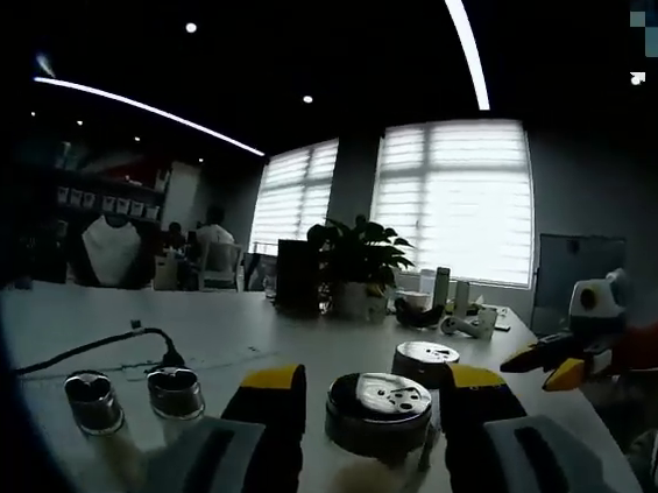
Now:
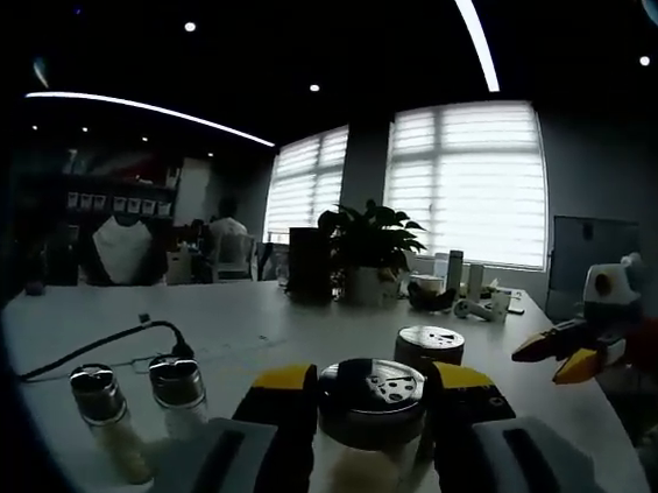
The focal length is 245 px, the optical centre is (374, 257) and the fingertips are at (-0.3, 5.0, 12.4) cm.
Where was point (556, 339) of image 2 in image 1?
[543, 351]
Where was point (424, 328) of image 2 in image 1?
[419, 343]
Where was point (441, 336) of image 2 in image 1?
[437, 351]
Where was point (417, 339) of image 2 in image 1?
[415, 354]
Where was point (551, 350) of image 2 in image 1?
[539, 361]
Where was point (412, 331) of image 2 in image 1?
[410, 346]
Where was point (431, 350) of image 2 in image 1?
[428, 364]
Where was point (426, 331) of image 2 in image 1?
[422, 346]
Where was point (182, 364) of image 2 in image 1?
[181, 374]
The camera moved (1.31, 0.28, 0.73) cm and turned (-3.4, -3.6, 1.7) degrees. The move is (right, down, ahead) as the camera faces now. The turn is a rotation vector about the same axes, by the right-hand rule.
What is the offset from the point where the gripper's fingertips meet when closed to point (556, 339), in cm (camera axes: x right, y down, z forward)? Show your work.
In image 1: (543, 351)
Lens distortion: too large to triangulate
Depth by eye ≈ 21.9 cm
Right of the camera ≈ 21.6 cm
Down from the camera ≈ 9.7 cm
Offset = (right, down, depth) - fingertips = (21.6, 9.7, 21.9) - (-0.3, 5.0, 12.4) = (21.9, 4.7, 9.5) cm
Between the fingers? no
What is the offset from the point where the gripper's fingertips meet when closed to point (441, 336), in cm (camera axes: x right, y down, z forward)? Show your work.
In image 1: (437, 351)
Lens distortion: small
Without the rotation = (437, 351) rotated by (3.4, 3.6, -1.7) degrees = (455, 334)
Shift in x = 455 - 441 = 14 px
Pixels from centre = 455 - 374 = 81 px
Depth = (focal length * move right - pixels from centre * move ahead) / shift = (245 * 1.31 - 81 * 0.73) / 14 = (320.95 - 59.13) / 14 = 261.82 / 14 = 18.7 cm
Right of the camera ≈ 5.5 cm
Down from the camera ≈ 6.4 cm
Offset = (right, down, depth) - fingertips = (5.5, 6.4, 18.7) - (-0.3, 5.0, 12.4) = (5.8, 1.4, 6.3) cm
Between the fingers? no
